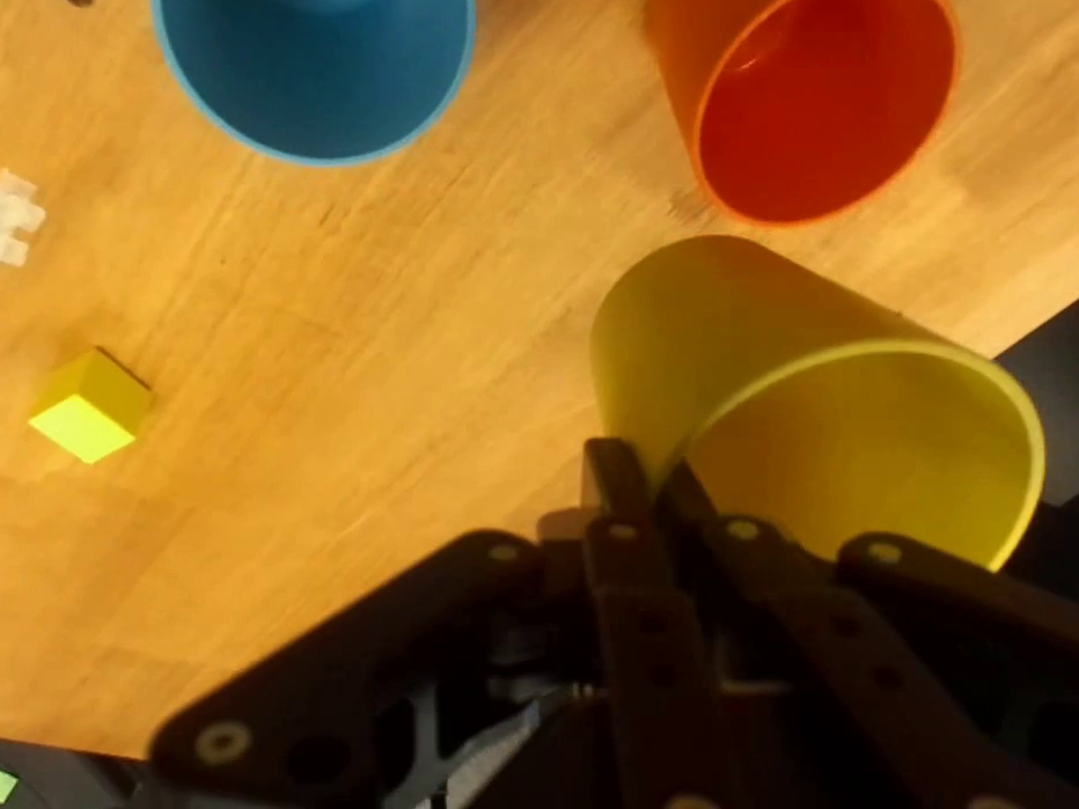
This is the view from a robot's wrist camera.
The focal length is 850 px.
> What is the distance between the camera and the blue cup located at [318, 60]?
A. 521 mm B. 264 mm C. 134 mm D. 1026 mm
B
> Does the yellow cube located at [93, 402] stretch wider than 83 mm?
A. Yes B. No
B
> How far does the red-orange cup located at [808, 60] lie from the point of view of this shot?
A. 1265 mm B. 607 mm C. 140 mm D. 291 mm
D
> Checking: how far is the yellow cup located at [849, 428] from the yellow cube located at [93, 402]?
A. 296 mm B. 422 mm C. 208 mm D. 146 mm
A
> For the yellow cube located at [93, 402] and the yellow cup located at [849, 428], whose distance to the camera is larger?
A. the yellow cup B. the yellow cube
B
